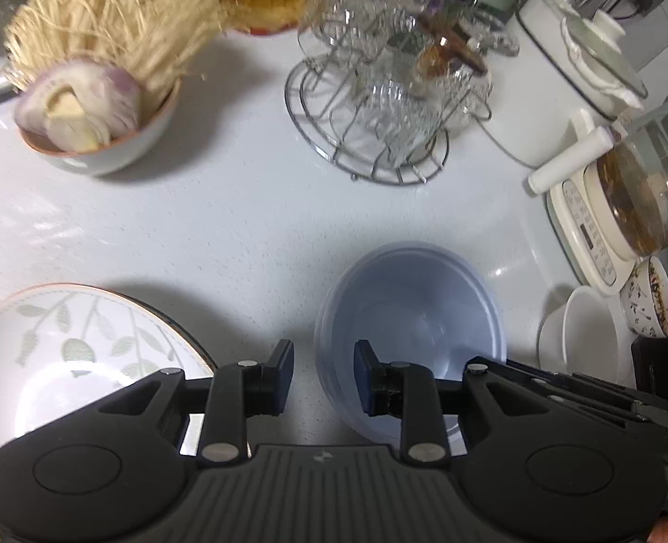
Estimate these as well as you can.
> Hey, which is nearer the camera, the surface at (x=176, y=177) or the surface at (x=354, y=297)? Format: JSON
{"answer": "surface at (x=354, y=297)"}
> From the camera, how far is the surface at (x=106, y=297), in centimeters? Round it. Format: JSON
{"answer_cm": 15}
> What's the 3D distance the surface at (x=363, y=328) to the surface at (x=66, y=465), in centimeters? Round it. Format: JSON
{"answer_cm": 17}
> Could you estimate how far the surface at (x=339, y=232) is from the camera, in centimeters? Round it. Format: JSON
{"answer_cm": 26}
> Which one is closer to the lens, the surface at (x=66, y=465) or the surface at (x=363, y=328), in this image? Format: JSON
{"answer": "surface at (x=66, y=465)"}
> Is the gap between the camera and the surface at (x=503, y=72) smaller than 66 centimeters? Format: JSON
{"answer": true}
